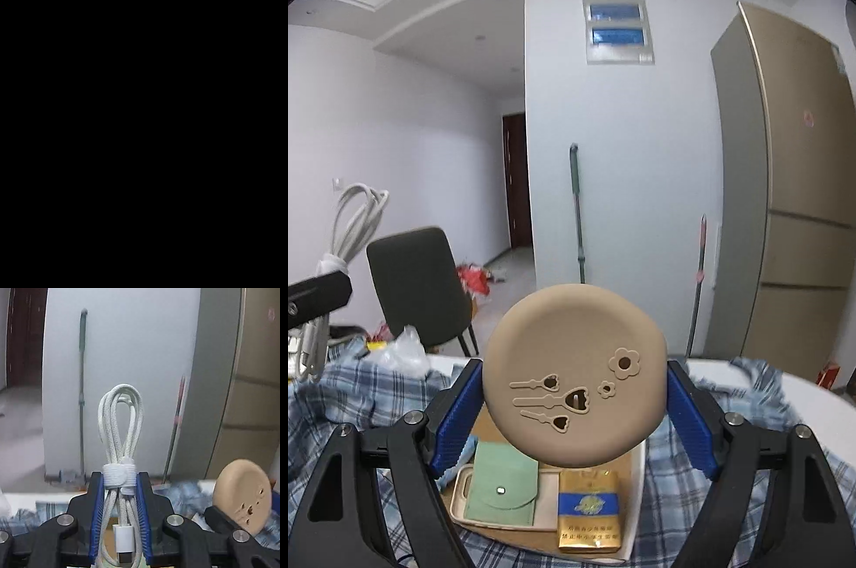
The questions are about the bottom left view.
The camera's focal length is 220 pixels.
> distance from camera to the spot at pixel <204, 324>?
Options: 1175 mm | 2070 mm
1175 mm
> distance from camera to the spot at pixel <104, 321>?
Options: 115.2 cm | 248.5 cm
115.2 cm
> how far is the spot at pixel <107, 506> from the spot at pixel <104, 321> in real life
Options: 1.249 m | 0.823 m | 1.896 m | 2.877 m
1.249 m
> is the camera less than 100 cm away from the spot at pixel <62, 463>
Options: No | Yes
No
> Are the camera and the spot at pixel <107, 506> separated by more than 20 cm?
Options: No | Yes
No
